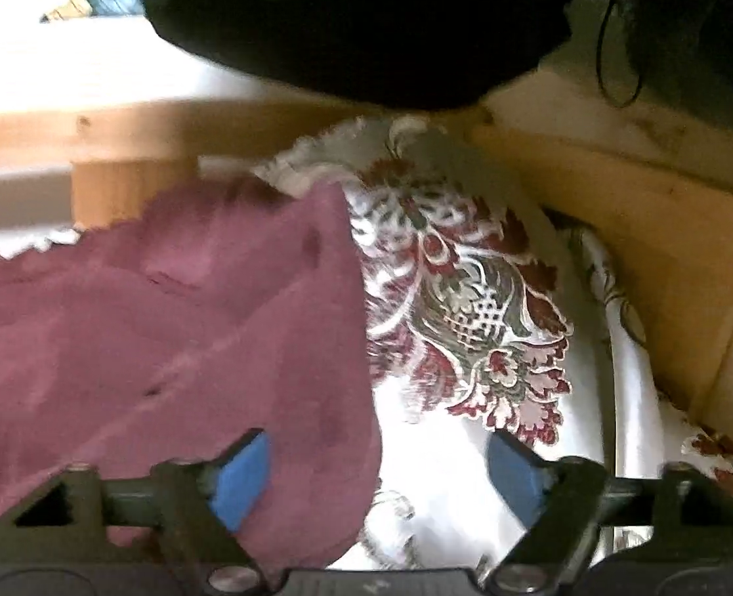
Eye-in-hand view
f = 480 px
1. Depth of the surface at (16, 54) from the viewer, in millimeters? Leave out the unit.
356
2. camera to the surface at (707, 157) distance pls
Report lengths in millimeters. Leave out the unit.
237
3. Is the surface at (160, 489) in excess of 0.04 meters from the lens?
yes
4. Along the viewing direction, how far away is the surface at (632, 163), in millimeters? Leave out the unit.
287
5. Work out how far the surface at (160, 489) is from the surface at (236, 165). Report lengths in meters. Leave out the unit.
0.392
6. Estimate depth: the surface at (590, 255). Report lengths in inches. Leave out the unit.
12.0
